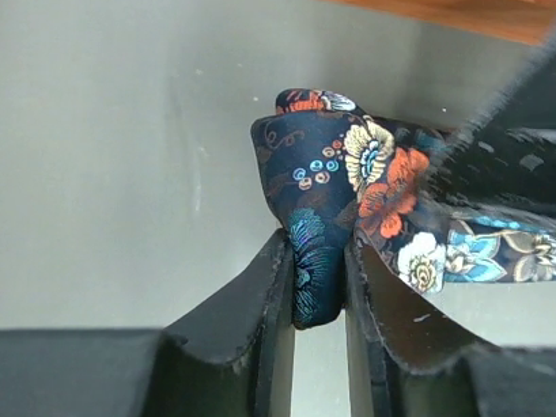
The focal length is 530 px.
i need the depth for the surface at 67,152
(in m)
It's 0.187m away.
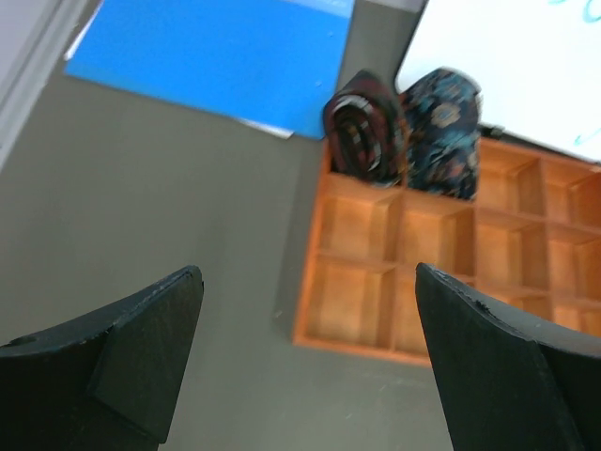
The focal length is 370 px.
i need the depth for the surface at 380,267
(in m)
It's 0.381m away.
